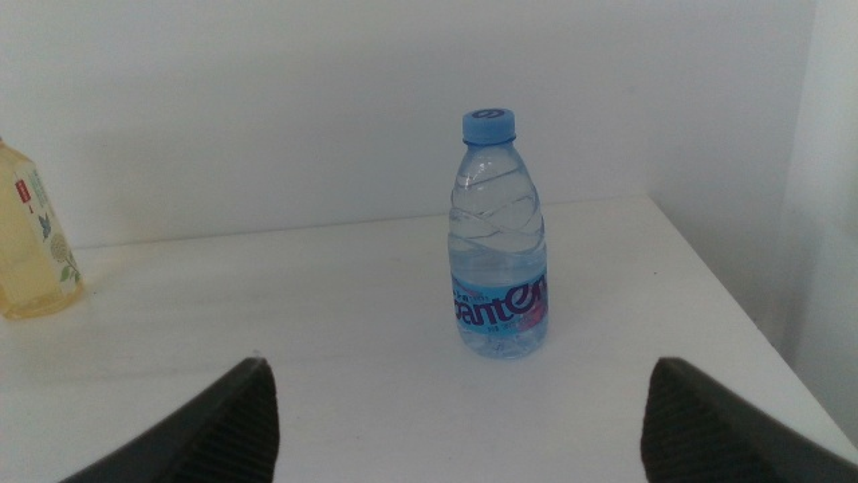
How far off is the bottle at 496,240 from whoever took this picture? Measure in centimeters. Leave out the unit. 37.1
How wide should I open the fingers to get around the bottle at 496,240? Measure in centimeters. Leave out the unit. 5.9
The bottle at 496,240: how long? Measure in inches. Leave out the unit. 6.4
